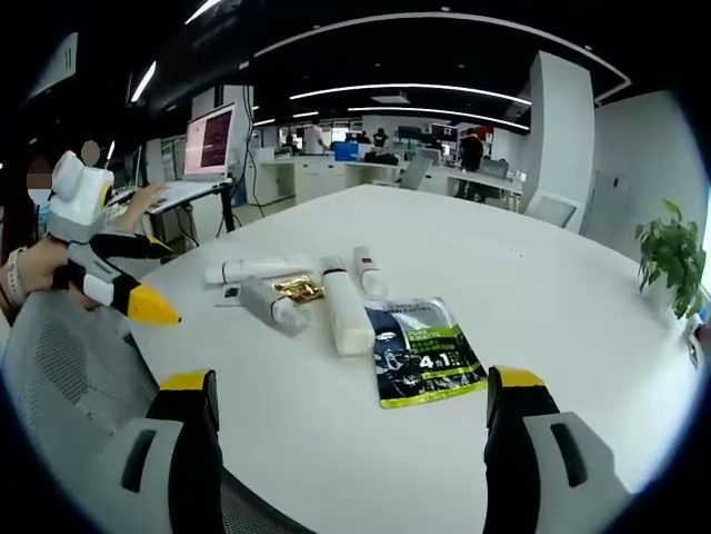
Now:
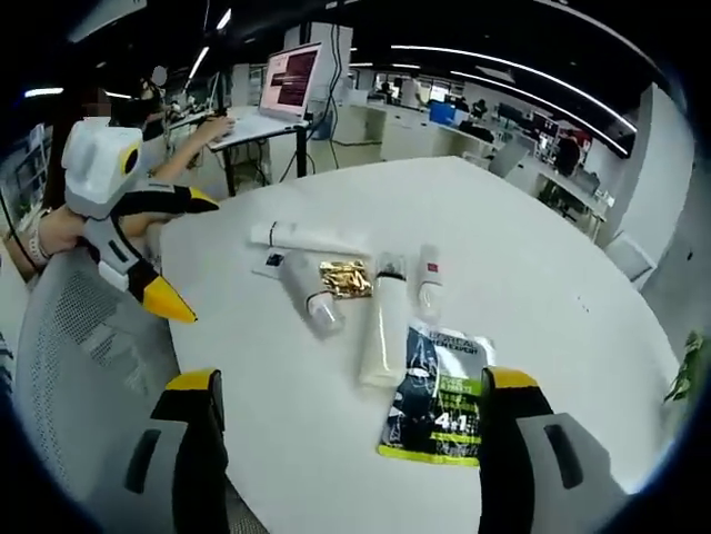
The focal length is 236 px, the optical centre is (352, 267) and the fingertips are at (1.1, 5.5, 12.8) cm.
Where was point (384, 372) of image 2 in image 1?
[358, 332]
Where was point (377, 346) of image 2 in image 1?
[343, 316]
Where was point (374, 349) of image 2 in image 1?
[342, 319]
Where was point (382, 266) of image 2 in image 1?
[324, 268]
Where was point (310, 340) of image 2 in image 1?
[281, 340]
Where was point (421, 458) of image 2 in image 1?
[421, 400]
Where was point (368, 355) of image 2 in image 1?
[337, 326]
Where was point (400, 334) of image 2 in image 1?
[359, 307]
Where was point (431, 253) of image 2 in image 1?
[363, 251]
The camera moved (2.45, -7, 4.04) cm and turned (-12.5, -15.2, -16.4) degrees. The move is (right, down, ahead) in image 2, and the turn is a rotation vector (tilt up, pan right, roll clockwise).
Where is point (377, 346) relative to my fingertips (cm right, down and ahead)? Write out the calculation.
Same point in image 1: (343, 316)
Lens distortion: small
Without the rotation = (343, 316) rotated by (12.5, 15.2, 16.4) degrees = (399, 269)
Shift in y = 269 - 346 = -77 px
Pixels from centre = 269 - 267 = 2 px
Depth = (focal length * move down - pixels from centre * move ahead) / shift = (236 * (-7) - 2 * 4.04) / (-77) = (-1652 - 8.08) / (-77) = -1660.08 / (-77) = 21.6 cm
Right of the camera ≈ 2.4 cm
Down from the camera ≈ 7.6 cm
From the fingertips = (right, down, depth) - fingertips = (2.4, 7.6, 21.6) - (1.1, 5.5, 12.8) = (1.3, 2.1, 8.8) cm
Would the fingertips close on that exact spot? no
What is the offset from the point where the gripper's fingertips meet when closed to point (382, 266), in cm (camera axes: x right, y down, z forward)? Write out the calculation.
Same point in image 1: (324, 268)
Lens distortion: small
Without the rotation = (324, 268) rotated by (12.5, 15.2, 16.4) degrees = (395, 217)
Shift in y = 217 - 266 = -49 px
Pixels from centre = 217 - 267 = -50 px
Depth = (focal length * move down - pixels from centre * move ahead) / shift = (236 * (-7) - (-50) * 4.04) / (-49) = (-1652 - (-202)) / (-49) = -1450 / (-49) = 29.6 cm
Right of the camera = (x - centre x) * depth / focal length = (382 - 352) * 29.6 / 236 = 3.8 cm
Down from the camera = (y - centre y) * depth / focal length = (266 - 267) * 29.6 / 236 = -0.1 cm
From the fingertips = (right, down, depth) - fingertips = (3.8, -0.1, 29.6) - (1.1, 5.5, 12.8) = (2.7, -5.6, 16.8) cm
Would the fingertips close on that exact spot? no
